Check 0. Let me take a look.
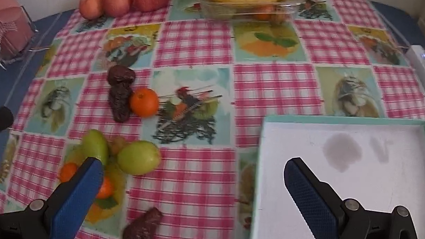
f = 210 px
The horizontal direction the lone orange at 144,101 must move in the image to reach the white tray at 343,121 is right.
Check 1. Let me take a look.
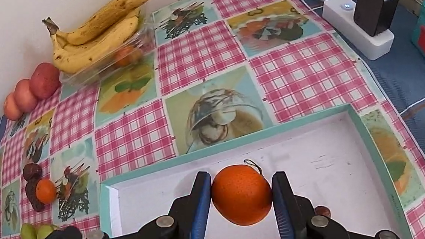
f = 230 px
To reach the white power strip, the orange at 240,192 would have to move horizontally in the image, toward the right.
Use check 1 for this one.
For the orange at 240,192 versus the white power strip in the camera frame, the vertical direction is down.
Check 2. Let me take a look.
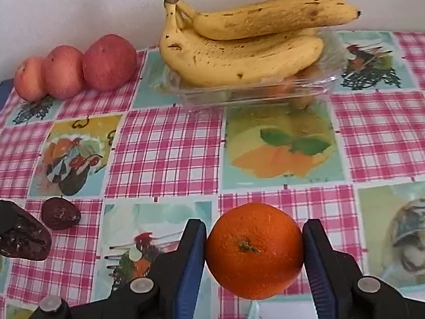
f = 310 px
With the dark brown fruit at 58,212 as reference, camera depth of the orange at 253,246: closer.
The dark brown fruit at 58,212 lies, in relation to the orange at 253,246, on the left side of it in the image.
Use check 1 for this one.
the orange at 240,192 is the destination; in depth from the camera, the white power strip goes closer
